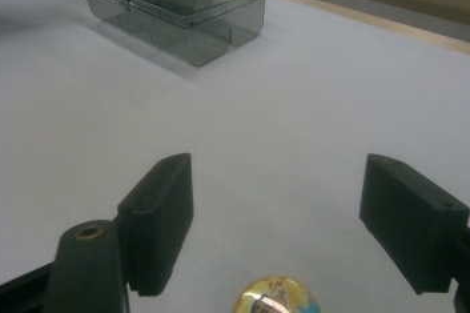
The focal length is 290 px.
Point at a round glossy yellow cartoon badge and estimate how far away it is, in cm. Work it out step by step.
Pixel: (276, 295)
Edges: (241, 294), (310, 294)
Span in pixels = 310 - 241 = 69 px
Real span ≈ 3.5 cm
Distance from the camera = focal length · real span / span in pixels = 290 · 3.5 / 69 = 14.7 cm
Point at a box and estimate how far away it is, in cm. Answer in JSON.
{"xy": [192, 23], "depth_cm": 27.4}
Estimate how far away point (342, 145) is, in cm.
23.1
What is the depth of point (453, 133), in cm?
24.8
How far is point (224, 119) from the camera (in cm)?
24.7
